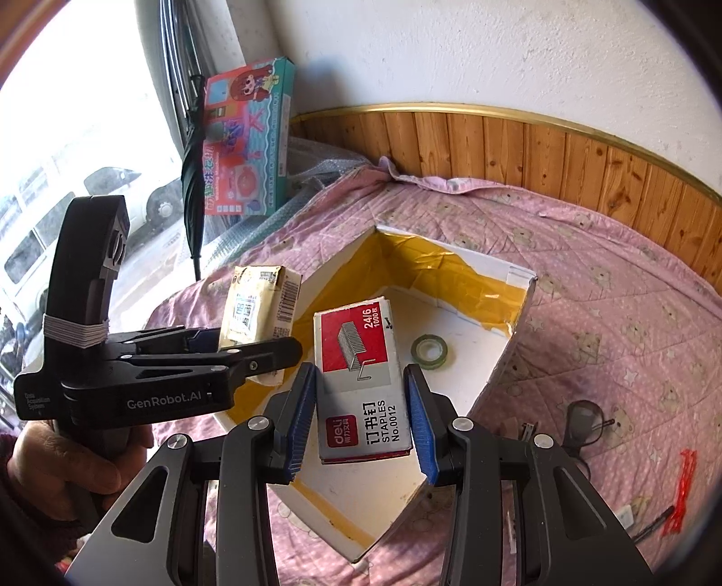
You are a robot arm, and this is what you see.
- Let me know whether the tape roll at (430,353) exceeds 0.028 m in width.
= yes
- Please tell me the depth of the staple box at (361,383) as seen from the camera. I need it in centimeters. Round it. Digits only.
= 11
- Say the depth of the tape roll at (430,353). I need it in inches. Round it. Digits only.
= 14
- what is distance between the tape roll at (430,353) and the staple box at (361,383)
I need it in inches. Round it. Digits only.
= 10
